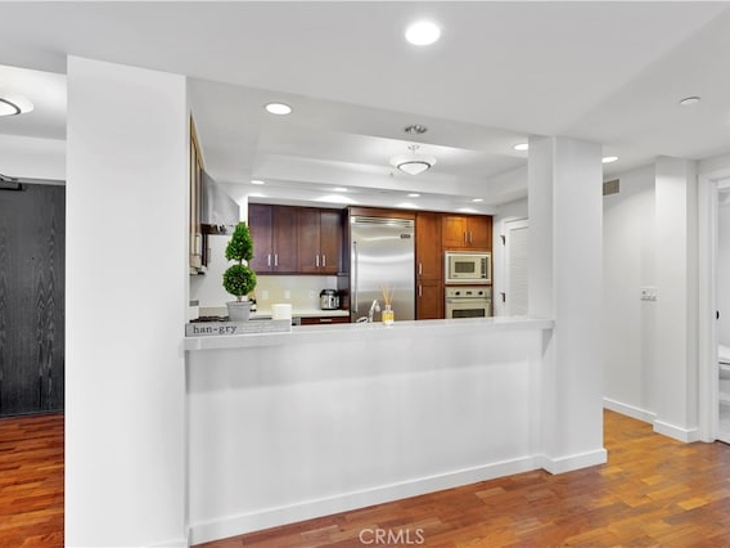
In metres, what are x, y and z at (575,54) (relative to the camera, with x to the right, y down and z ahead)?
(0.90, -0.94, 1.75)

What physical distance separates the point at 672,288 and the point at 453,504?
2.53m

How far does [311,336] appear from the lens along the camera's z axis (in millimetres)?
2180

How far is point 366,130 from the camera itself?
2838mm

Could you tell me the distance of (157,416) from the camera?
6.41ft

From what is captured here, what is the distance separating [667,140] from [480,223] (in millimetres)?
2903

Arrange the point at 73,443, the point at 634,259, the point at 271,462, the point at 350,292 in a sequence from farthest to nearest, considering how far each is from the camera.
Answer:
1. the point at 350,292
2. the point at 634,259
3. the point at 271,462
4. the point at 73,443

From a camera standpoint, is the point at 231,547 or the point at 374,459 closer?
the point at 231,547

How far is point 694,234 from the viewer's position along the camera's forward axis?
325 cm

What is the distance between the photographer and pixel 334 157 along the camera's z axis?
4.22 meters

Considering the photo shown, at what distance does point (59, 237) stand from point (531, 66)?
4371 millimetres

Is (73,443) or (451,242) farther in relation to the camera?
(451,242)

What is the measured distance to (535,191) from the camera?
290 cm

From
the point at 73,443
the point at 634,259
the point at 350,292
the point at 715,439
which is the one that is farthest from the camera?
the point at 350,292

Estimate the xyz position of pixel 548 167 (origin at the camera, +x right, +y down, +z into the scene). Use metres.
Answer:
(1.25, -0.72, 2.79)

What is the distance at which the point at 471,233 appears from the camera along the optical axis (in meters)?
5.62

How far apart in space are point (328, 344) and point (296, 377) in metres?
0.24

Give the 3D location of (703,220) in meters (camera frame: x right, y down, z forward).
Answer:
(2.71, -0.43, 3.22)

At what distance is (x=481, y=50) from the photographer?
1.74 m

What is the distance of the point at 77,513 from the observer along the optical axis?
6.17 ft

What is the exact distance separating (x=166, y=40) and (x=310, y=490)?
2253 millimetres

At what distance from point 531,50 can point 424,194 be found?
3.25 meters

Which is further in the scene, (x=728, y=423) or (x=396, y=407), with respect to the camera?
(x=728, y=423)
